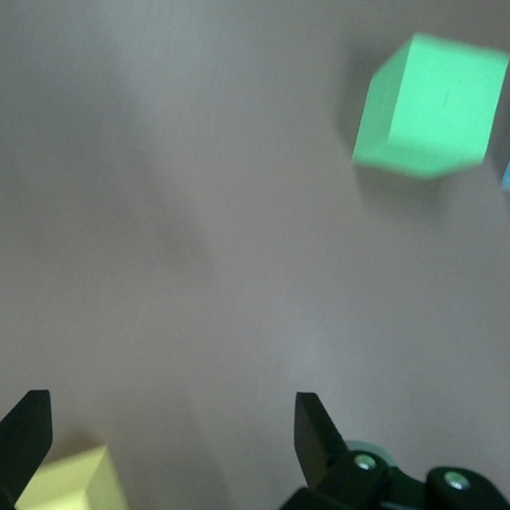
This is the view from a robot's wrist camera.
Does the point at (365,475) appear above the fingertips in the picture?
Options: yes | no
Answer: no
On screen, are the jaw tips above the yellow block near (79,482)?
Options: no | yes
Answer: yes
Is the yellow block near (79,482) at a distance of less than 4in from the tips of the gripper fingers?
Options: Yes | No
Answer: No
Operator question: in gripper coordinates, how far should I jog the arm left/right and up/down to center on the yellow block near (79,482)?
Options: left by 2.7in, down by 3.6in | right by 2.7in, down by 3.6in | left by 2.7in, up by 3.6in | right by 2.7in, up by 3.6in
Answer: left by 2.7in, down by 3.6in
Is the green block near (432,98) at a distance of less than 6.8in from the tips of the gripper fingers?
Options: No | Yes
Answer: No
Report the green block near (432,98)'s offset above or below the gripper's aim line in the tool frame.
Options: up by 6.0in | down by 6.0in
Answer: up by 6.0in
